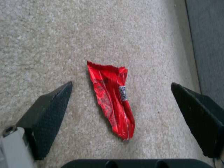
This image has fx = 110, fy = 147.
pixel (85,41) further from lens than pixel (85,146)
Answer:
yes
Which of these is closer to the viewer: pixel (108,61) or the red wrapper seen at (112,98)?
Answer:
the red wrapper seen at (112,98)
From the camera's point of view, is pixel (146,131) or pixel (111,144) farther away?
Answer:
pixel (146,131)
